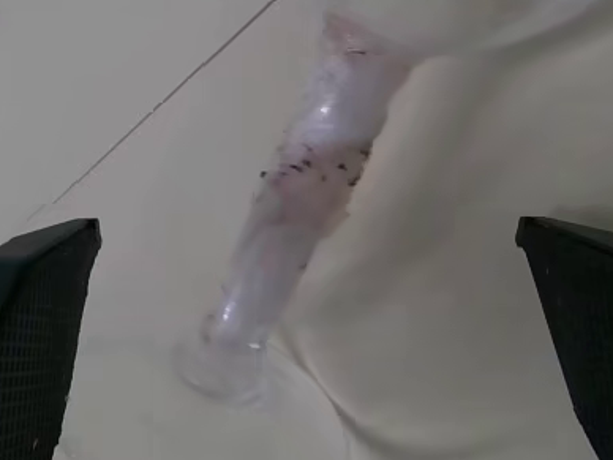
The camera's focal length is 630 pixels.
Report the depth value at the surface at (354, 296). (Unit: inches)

6 inches

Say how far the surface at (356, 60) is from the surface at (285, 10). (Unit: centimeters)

9 centimeters

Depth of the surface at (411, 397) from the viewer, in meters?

0.14 meters

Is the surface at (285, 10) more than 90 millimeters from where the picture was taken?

yes

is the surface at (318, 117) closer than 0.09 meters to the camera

no

